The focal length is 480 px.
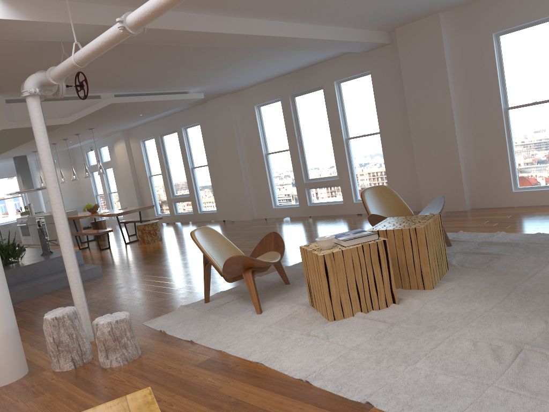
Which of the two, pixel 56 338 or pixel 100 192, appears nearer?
pixel 56 338

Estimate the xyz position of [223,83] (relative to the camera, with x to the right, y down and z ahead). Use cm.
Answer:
(-91, -220, 854)

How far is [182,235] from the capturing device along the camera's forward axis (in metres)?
9.80

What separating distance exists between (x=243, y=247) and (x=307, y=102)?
3156 millimetres

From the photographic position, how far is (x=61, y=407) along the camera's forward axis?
2925 mm

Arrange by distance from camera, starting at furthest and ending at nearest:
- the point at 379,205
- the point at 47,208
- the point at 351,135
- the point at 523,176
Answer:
1. the point at 47,208
2. the point at 351,135
3. the point at 523,176
4. the point at 379,205

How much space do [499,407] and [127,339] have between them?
2471 millimetres

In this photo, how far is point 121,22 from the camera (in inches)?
117

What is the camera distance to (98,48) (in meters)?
3.27

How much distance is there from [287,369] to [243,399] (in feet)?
1.22

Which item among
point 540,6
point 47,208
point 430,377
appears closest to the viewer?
point 430,377

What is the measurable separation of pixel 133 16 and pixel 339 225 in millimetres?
5312

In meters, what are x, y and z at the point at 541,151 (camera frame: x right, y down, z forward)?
(3.50, -0.71, 6.22)

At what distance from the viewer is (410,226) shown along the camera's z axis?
12.7 ft

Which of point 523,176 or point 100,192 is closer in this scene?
point 523,176

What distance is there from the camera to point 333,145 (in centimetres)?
846

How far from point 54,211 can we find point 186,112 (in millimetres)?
7699

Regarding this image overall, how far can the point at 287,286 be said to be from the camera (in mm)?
4631

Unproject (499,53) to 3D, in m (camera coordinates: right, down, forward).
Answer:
(3.01, -2.04, 6.36)

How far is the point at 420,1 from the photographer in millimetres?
5797

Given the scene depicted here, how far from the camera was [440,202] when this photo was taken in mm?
5017

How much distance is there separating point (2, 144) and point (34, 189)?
5617mm
